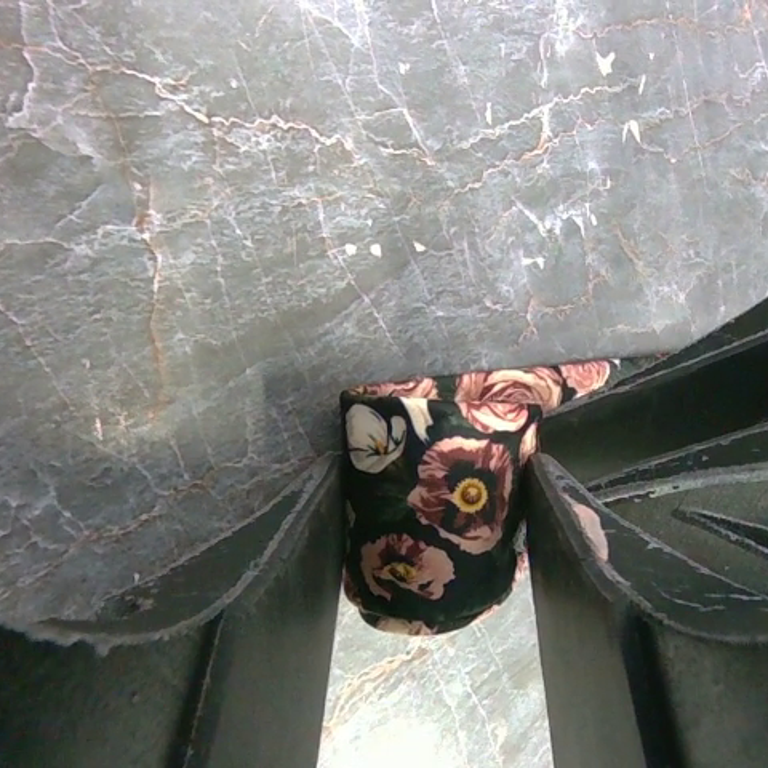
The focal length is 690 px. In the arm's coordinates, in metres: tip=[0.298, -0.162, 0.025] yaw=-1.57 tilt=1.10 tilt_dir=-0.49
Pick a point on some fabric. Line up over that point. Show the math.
Fabric: at (444, 431)
Spot straight below the gripper: (381, 467)
Gap right in the picture ≈ -0.017 m (measured parallel to the ground, though from here the point appears right of the landing spot)
Gap up in the picture ≈ 0.009 m
Picture right, in the arm's axes = (cos(yaw), sin(yaw)) = (cos(-1.57), sin(-1.57)) = (0.001, -1.000)
Picture up, in the arm's axes = (-sin(yaw), cos(yaw)) = (1.000, 0.001)
Move = gap right · picture right + gap up · picture up = -0.017 · (0.001, -1.000) + 0.009 · (1.000, 0.001) = (0.009, 0.017) m
New position = tip + move = (0.298, -0.162) + (0.009, 0.017) = (0.307, -0.145) m
Distance to move = √(0.009² + 0.017²) = 0.019 m
Already lined up (within 0.02 m)? 0.019 < 0.02, so yes
